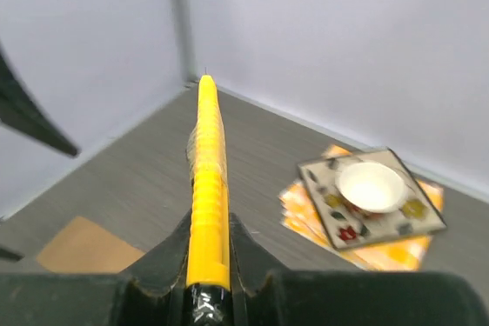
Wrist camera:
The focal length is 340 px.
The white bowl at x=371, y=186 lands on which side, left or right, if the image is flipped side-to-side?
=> Left
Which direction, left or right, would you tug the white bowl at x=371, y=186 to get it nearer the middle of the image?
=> Left
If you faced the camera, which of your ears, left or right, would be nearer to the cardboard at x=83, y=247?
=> Right
